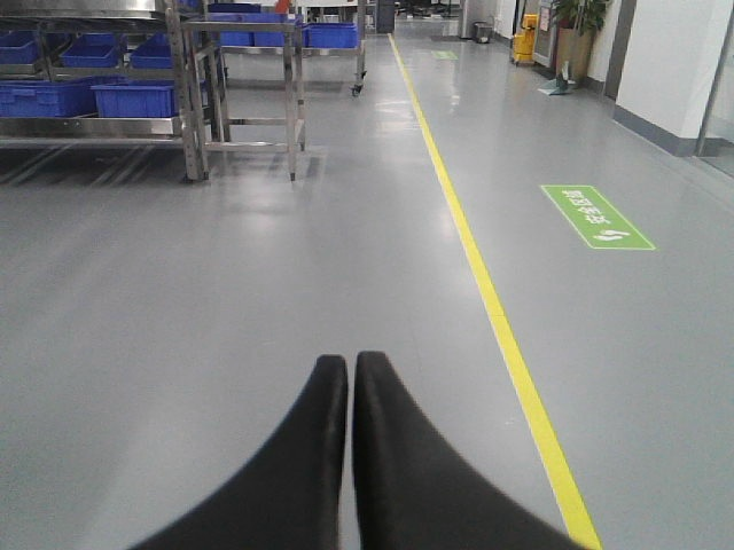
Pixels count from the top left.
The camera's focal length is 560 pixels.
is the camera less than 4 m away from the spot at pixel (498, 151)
yes
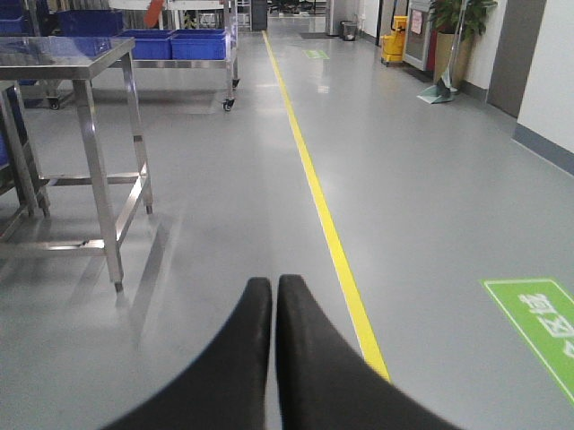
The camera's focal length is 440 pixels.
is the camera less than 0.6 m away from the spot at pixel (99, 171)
no
